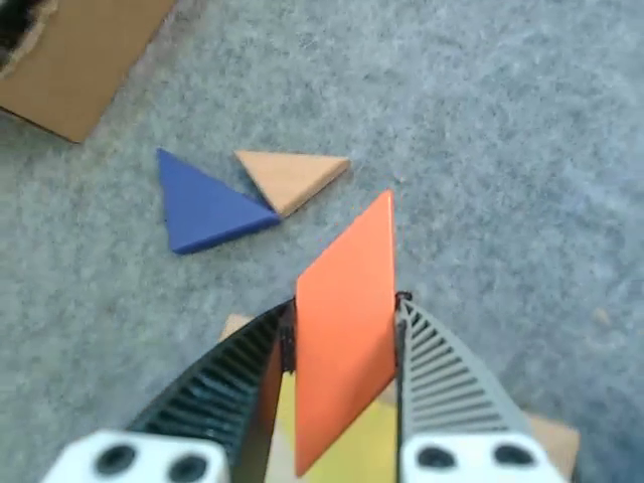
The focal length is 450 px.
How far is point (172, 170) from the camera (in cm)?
19.1
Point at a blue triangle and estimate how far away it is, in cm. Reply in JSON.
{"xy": [207, 207], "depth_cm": 18.2}
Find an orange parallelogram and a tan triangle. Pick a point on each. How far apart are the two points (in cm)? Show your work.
Orange parallelogram: pixel (348, 322), depth: about 12.2 cm
Tan triangle: pixel (291, 176), depth: about 17.5 cm
Gap across the image: about 5.1 cm
Depth gap = 17.5 - 12.2 = 5.3 cm
Distance = sqrt(gap across the image^2 + depth gap^2) = sqrt(5.1^2 + 5.3^2) = 7.4 cm
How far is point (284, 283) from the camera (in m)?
0.178
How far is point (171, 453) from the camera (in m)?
0.073
